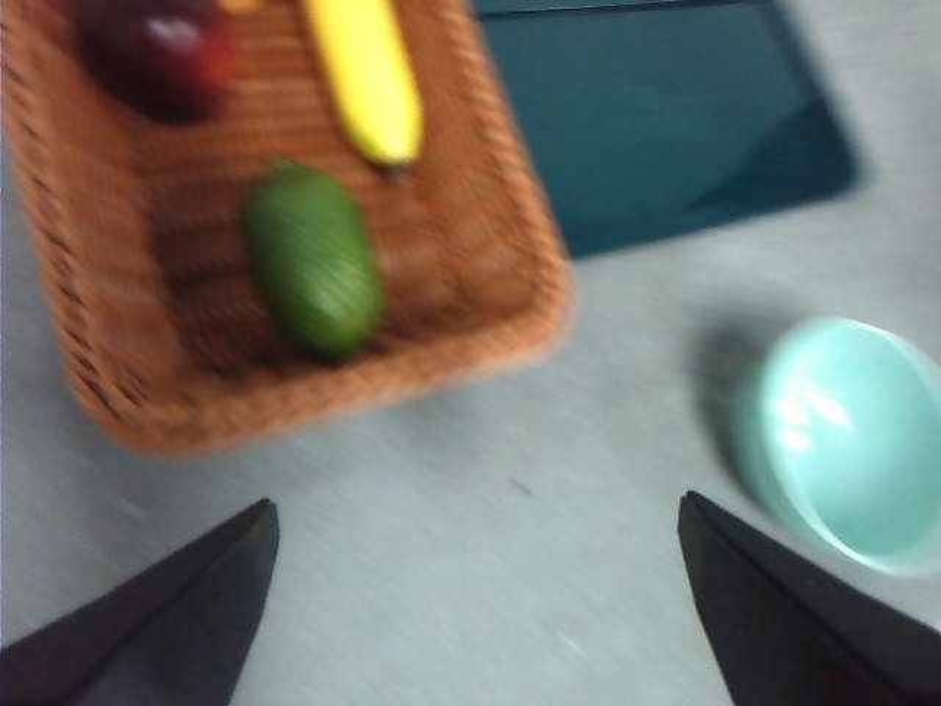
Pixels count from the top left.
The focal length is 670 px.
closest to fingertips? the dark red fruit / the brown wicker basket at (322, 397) the brown wicker basket
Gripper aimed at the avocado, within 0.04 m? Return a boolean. false
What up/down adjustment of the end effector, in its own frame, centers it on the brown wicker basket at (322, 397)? 0.032 m down
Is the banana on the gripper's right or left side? left
